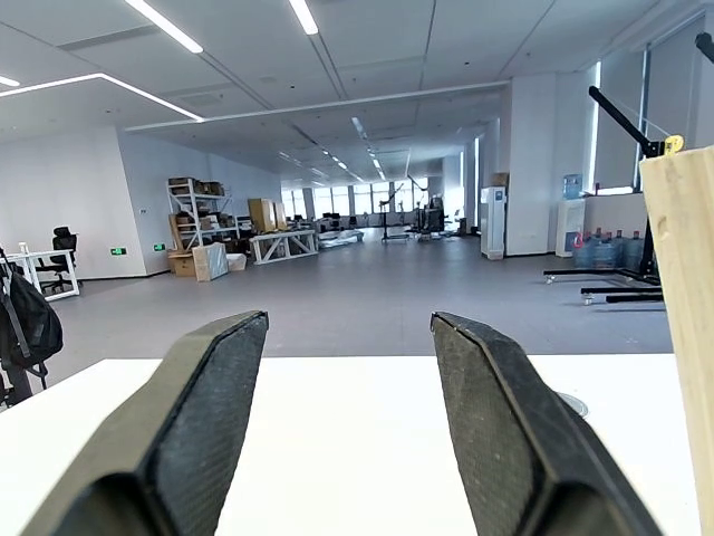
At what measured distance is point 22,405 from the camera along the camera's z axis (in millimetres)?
439

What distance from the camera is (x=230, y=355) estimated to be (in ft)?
0.249

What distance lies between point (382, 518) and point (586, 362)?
35.0cm

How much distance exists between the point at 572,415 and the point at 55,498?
8.8 cm

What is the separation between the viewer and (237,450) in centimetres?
7.7

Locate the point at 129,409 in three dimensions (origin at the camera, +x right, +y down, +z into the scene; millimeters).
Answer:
(-40, 20, 59)

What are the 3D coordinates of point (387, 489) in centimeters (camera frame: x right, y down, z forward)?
(2.4, 15.5, 26.6)

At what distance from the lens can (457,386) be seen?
78 mm

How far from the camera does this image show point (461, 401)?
0.076 meters

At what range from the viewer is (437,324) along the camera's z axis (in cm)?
9.4

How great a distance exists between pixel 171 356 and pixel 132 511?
0.027 metres

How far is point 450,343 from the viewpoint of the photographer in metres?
0.083

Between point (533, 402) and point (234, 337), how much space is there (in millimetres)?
62

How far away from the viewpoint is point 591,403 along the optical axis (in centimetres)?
36.0

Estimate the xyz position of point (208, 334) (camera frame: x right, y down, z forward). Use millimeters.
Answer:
(-33, 9, 75)

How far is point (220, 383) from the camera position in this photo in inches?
2.77

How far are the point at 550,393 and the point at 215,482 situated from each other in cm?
6.5
